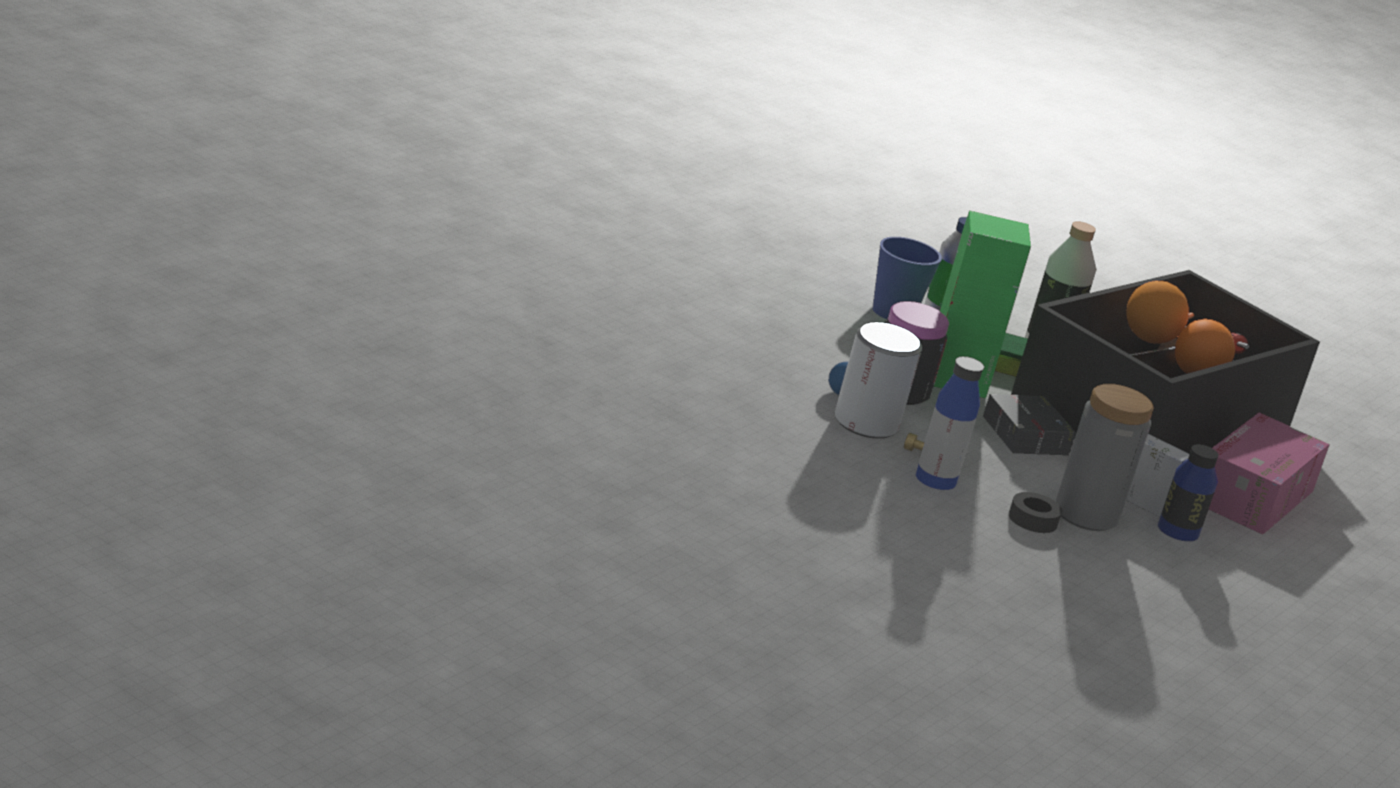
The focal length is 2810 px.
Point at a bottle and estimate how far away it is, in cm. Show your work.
Location: (951, 427)
Edges: (933, 487), (971, 359)
Span in pixels = sqrt((971 - 933)^2 + (487 - 359)^2) = 134 px
Real span ≈ 14.9 cm
Depth = focal length * real span / span in pixels = 2810 * 14.9 / 134 = 312.5 cm
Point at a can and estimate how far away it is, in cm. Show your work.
Location: (878, 380)
Edges: (862, 435), (893, 326)
Span in pixels = sqrt((893 - 862)^2 + (435 - 326)^2) = 113 px
Real span ≈ 12.5 cm
Depth = focal length * real span / span in pixels = 2810 * 12.5 / 113 = 310.8 cm
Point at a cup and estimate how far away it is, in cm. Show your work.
Location: (903, 272)
Edges: (876, 275), (930, 282)
Span in pixels = sqrt((930 - 876)^2 + (282 - 275)^2) = 54 px
Real span ≈ 6.6 cm
Depth = focal length * real span / span in pixels = 2810 * 6.6 / 54 = 343.4 cm
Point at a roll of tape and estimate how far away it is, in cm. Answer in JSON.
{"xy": [1035, 512], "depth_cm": 299.6}
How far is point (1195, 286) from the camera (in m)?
3.437
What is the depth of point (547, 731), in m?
2.454
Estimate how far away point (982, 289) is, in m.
3.213
